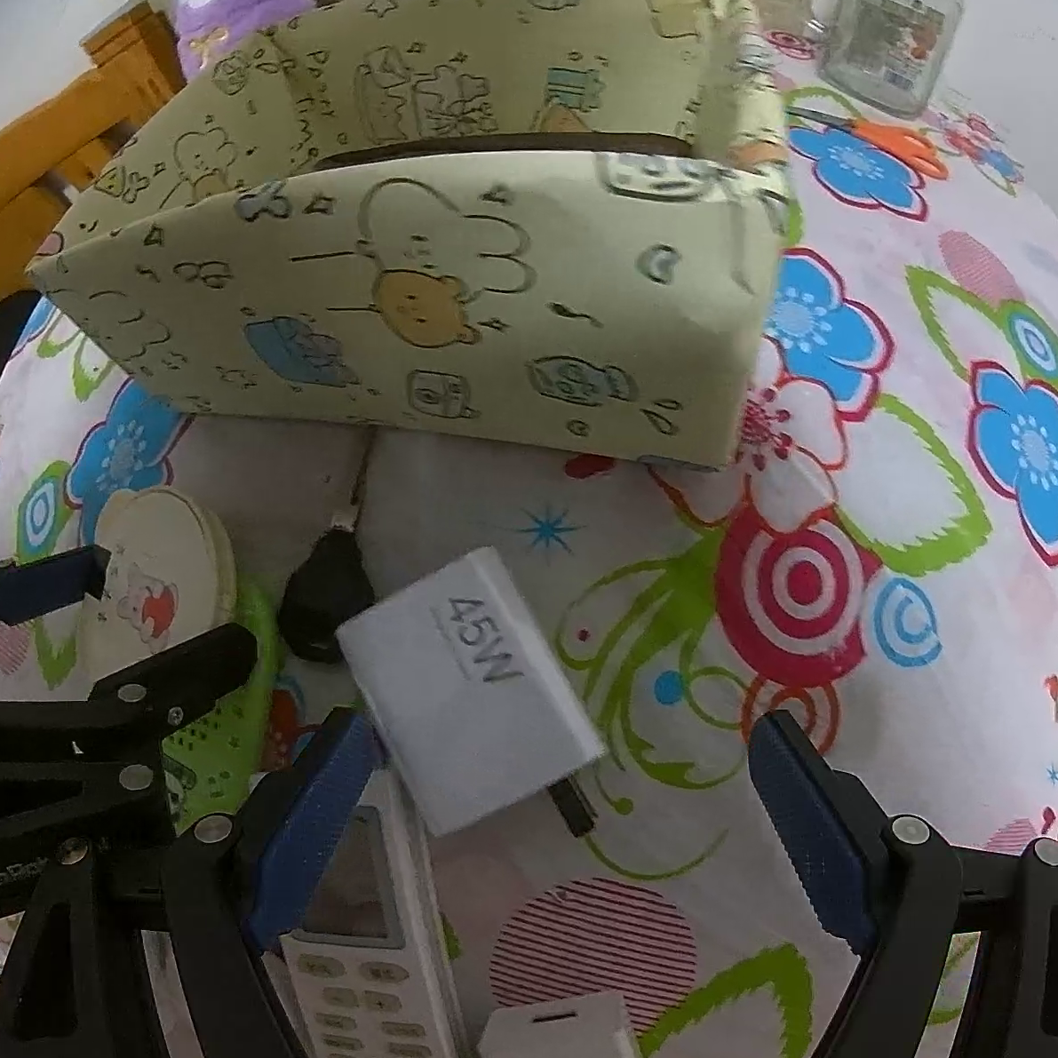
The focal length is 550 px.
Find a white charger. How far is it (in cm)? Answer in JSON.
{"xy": [481, 721], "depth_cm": 11.7}
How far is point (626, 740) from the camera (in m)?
0.139
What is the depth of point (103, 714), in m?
0.080
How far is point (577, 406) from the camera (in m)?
0.122
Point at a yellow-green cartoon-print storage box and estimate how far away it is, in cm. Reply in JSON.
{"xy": [574, 296], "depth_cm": 8.6}
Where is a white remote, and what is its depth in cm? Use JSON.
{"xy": [367, 962], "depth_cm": 10.9}
